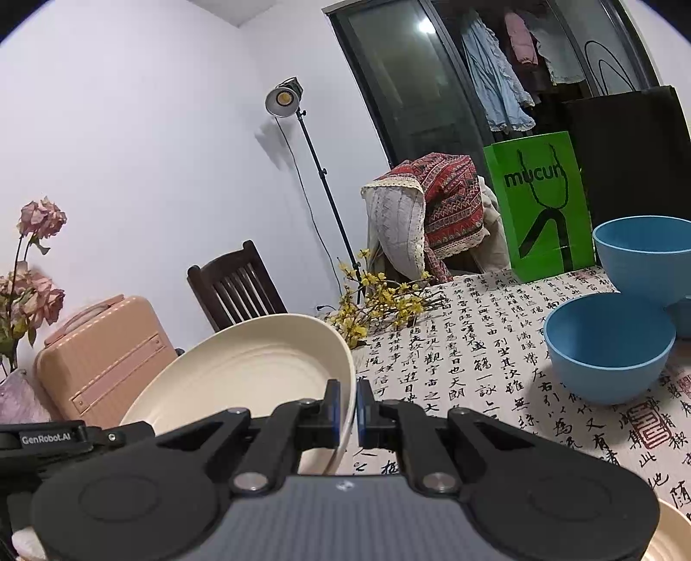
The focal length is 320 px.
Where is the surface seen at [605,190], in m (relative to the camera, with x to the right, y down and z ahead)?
(0.487, -0.229, 0.425)

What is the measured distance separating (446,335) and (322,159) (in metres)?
1.593

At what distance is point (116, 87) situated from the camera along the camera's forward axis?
2.332 feet

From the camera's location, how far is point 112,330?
1.687 ft

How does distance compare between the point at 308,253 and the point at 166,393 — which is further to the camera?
the point at 308,253

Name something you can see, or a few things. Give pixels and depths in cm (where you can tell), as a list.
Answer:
- green bag [544, 203]: 49.5 cm
- dark chair [238, 285]: 118.7 cm
- black bag [631, 173]

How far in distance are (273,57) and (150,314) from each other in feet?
6.638

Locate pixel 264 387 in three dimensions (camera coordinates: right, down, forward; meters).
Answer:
(-0.054, 0.050, 0.203)

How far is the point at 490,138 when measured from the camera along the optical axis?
5.517ft

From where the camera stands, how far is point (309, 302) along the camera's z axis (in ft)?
5.828

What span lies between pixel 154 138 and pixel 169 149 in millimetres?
85

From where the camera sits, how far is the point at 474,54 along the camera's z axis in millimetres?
1864

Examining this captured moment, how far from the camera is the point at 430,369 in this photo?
0.431 meters

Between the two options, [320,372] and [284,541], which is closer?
[284,541]

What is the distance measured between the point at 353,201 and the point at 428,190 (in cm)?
87.1

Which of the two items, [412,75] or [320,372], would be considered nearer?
[320,372]

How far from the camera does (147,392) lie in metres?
0.211

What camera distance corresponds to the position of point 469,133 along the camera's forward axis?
1.733m
